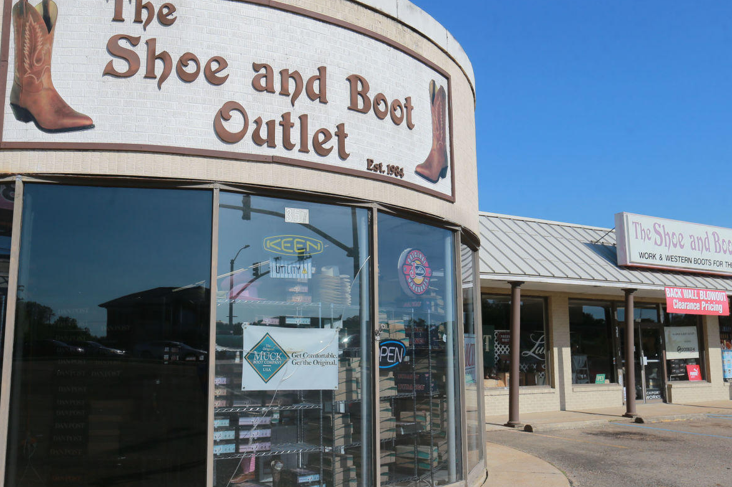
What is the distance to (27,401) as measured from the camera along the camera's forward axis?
561 centimetres

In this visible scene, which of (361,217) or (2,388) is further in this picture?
(361,217)

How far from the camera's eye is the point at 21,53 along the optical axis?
6127 mm

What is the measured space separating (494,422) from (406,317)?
9.36m

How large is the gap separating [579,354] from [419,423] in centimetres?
1244

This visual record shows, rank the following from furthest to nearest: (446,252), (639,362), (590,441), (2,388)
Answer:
(639,362)
(590,441)
(446,252)
(2,388)

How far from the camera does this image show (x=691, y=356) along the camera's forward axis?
21955 millimetres

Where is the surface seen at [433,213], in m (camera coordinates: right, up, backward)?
(0.80, 0.36, -8.13)

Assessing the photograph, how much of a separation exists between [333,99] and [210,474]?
13.5 feet

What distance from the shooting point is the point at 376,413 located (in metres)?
6.98

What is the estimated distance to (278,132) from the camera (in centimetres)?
676

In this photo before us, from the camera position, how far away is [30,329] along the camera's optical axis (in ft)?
18.7

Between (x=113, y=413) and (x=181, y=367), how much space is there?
723mm

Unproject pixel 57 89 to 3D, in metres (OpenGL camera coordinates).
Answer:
(-2.95, 1.47, -6.09)

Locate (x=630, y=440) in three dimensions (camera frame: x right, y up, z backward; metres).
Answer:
(5.21, -3.93, -13.36)

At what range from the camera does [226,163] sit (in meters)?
6.42

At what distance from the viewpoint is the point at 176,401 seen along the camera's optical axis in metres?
5.90

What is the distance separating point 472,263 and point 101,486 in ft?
19.8

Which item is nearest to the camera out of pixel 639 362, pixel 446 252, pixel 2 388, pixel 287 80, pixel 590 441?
pixel 2 388

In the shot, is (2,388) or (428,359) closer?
(2,388)

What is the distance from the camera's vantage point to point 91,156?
6.00 m

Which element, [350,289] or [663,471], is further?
[663,471]

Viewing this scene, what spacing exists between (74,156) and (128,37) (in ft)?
4.27
